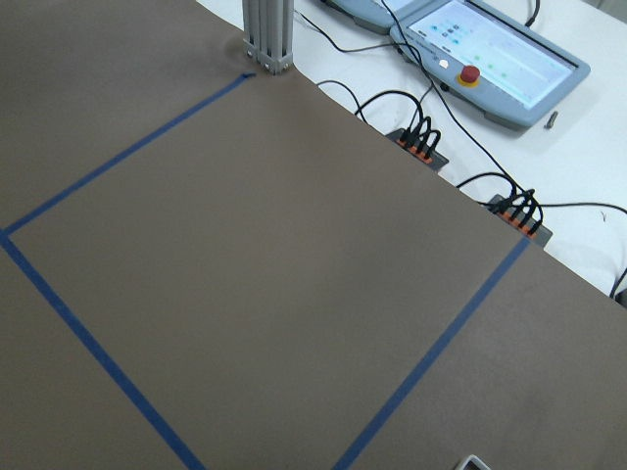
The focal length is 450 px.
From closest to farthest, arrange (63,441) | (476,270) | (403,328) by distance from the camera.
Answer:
1. (63,441)
2. (403,328)
3. (476,270)

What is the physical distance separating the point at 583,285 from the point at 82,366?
19.85 inches

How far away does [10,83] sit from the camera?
0.566 meters

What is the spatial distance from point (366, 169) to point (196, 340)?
0.273 metres

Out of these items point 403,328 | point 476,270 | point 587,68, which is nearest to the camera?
point 403,328

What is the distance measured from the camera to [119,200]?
0.493 metres

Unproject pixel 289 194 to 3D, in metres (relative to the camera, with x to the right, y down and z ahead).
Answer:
(-0.029, -0.044, 0.514)

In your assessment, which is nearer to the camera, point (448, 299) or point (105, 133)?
point (448, 299)

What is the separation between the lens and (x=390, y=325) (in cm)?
44.5

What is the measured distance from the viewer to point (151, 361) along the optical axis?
410 mm

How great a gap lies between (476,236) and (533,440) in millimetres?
208

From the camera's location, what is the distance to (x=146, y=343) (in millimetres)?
418

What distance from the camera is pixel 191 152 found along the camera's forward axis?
534 mm

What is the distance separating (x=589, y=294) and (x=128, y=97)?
0.582 meters

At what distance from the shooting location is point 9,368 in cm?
39.7

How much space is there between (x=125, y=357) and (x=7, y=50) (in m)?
0.464

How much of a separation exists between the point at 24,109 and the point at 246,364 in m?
0.417

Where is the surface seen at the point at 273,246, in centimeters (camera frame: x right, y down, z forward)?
(-4.3, 1.4, 47.9)

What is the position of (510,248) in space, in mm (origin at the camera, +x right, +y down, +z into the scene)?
(216, 16, 500)

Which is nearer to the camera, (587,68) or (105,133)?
(105,133)

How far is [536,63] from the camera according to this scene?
778mm

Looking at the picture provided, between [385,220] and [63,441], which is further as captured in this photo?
[385,220]

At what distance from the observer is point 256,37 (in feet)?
1.907
